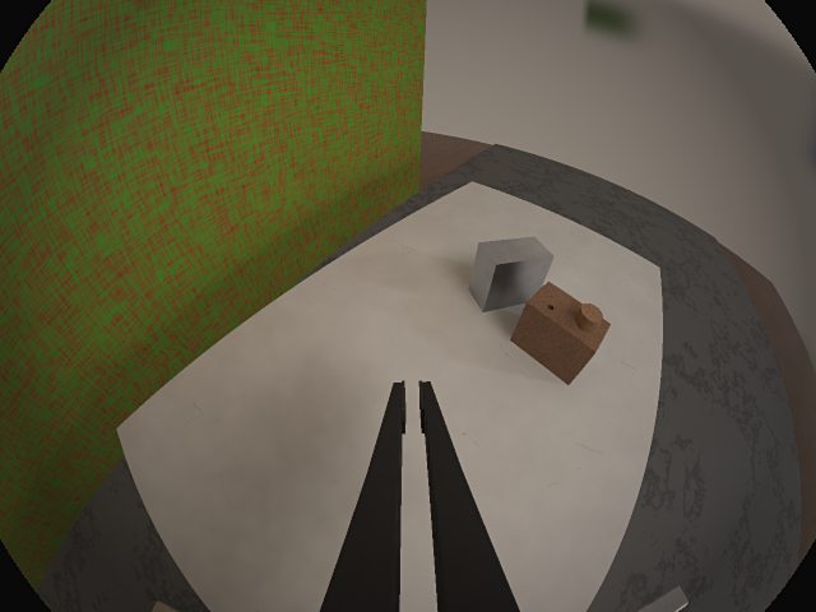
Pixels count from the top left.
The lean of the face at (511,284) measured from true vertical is 0°.
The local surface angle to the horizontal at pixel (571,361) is 90°.
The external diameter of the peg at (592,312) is 2.0 cm.
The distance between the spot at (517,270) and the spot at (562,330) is 7.0 cm.
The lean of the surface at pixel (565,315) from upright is 90°.
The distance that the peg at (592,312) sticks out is 1.2 cm.
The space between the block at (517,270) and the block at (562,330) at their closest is 2.0 cm.
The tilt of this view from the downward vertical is 44°.
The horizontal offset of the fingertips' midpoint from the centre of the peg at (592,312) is 15.3 cm.
